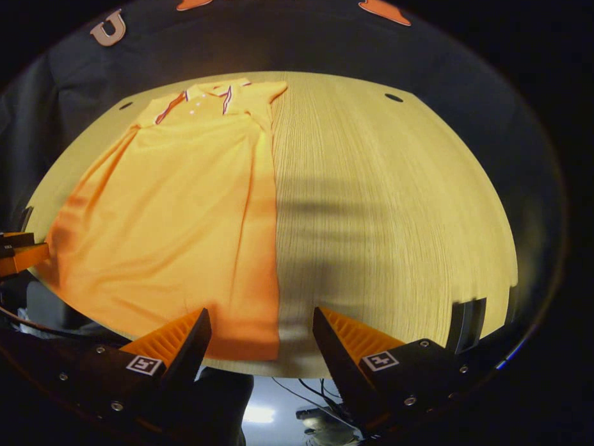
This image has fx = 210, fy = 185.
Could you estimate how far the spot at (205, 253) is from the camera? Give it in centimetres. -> 16.0 cm
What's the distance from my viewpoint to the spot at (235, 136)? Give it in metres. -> 0.251 m
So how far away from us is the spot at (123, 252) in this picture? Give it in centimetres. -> 14.8 cm
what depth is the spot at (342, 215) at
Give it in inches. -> 7.7 in
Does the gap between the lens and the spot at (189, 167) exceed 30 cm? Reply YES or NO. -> NO
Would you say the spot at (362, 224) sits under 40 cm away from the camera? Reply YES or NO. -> YES
